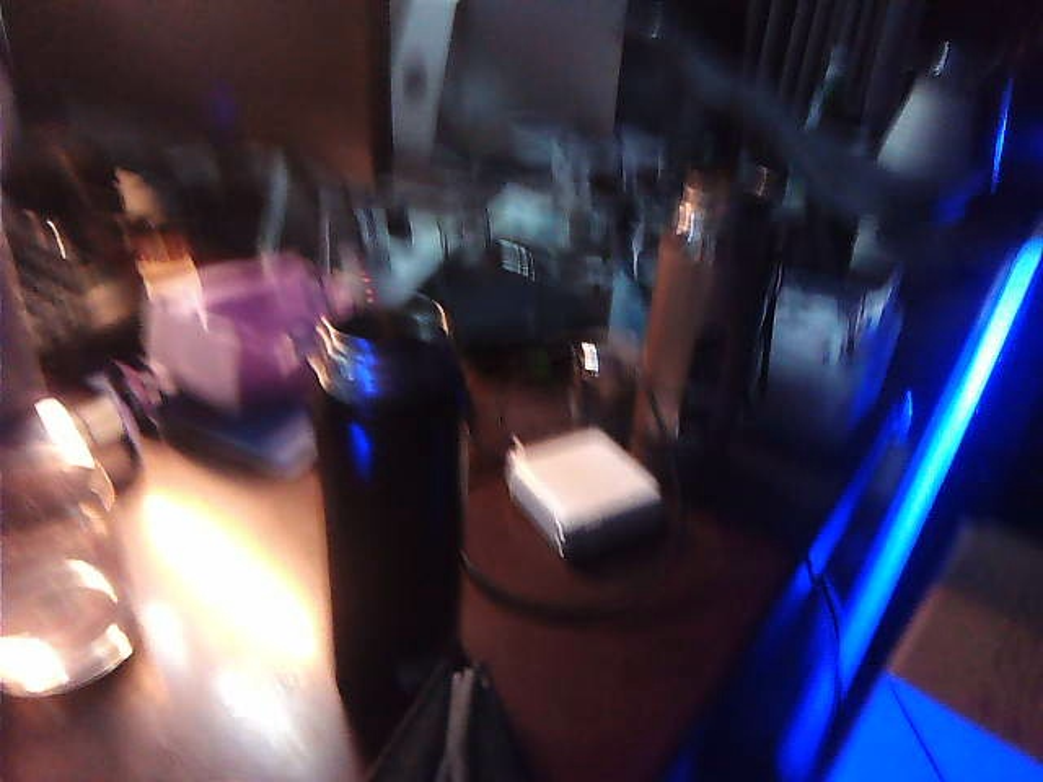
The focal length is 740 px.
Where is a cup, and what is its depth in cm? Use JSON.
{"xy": [54, 562], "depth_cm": 34.0}
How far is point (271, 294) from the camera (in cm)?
58.7
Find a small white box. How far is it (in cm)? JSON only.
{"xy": [584, 487], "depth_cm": 48.5}
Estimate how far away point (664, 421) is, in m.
0.518
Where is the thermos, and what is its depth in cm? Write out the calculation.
Pixel: (390, 504)
Edge pixels: (325, 534), (460, 524)
Size in the image = sqrt((460 - 325)^2 + (534 - 524)^2) = 135 px
Physical size: about 5.9 cm
Distance = focal length * physical size / size in the image = 740 * 5.9 / 135 = 32.3 cm
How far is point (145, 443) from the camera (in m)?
0.547
